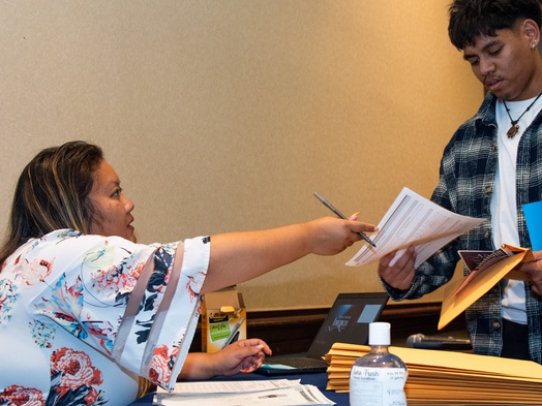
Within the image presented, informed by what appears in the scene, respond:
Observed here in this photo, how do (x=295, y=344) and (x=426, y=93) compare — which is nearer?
(x=295, y=344)

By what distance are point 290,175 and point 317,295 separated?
52cm

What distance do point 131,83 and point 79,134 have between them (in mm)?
270

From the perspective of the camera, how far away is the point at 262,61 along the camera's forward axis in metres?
2.86

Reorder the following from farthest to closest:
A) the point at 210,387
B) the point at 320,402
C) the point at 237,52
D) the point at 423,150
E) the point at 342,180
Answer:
the point at 423,150 > the point at 342,180 > the point at 237,52 > the point at 210,387 > the point at 320,402

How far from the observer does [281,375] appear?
1916 mm

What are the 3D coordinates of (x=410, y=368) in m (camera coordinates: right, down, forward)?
(0.23, 0.27, 1.28)

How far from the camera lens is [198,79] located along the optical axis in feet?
8.48

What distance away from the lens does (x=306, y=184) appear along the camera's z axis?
305 cm

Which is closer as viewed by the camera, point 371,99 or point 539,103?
point 539,103

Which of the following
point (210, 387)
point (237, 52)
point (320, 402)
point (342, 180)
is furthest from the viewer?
point (342, 180)

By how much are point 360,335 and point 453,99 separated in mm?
2417

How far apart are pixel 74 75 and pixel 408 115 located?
79.0 inches

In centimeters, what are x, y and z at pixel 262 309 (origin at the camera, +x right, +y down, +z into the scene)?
(-3, 38, 284)

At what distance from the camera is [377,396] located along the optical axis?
1.12 m

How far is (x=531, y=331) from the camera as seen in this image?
174 cm

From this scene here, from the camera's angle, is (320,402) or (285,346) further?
(285,346)

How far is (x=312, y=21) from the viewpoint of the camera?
10.3ft

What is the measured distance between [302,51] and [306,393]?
1.83m

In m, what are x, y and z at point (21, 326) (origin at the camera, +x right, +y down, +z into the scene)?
(-0.41, 0.21, 1.36)

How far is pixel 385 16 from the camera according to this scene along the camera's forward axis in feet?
12.0

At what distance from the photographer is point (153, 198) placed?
2.38m

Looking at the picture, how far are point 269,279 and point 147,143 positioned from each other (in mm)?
772
